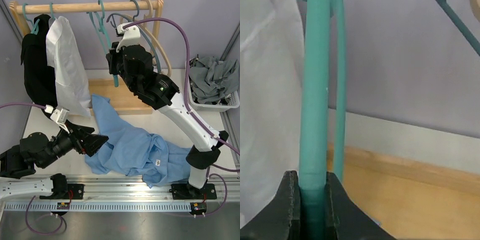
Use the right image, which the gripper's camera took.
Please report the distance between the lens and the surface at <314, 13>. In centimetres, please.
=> Around 13.5 cm.
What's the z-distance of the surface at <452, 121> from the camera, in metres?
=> Around 0.725 m.
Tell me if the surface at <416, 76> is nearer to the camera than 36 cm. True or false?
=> False.
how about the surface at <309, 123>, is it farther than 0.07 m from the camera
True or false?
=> True.
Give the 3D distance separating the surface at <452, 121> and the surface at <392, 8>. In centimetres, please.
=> Around 28.8 cm.
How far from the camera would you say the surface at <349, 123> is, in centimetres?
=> Around 79.2 cm.
